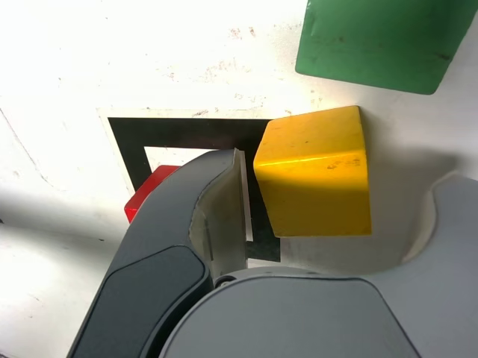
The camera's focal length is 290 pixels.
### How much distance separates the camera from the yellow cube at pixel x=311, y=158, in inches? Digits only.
4.0

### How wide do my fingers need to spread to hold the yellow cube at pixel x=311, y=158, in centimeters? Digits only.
3.9

